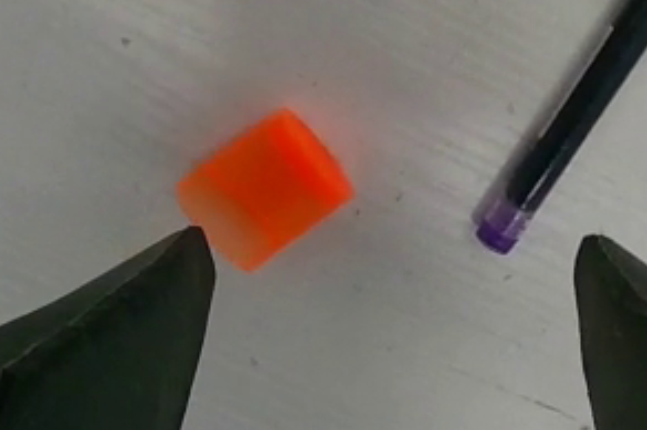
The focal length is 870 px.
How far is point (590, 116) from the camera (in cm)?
19.5
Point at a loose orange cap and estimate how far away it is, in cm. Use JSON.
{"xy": [266, 187], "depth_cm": 19.3}
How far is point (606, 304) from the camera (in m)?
0.129
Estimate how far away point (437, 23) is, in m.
0.192
